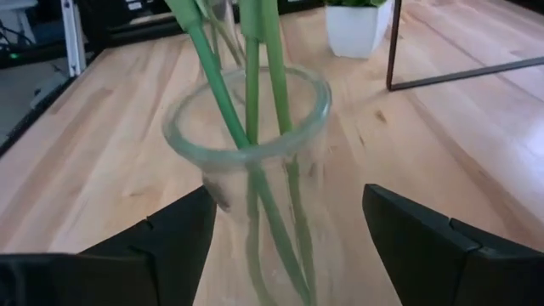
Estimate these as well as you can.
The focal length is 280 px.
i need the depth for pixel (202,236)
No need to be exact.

About 89 mm.

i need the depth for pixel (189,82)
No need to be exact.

About 399 mm.

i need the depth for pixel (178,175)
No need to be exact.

About 264 mm.

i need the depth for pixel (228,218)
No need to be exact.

About 220 mm.

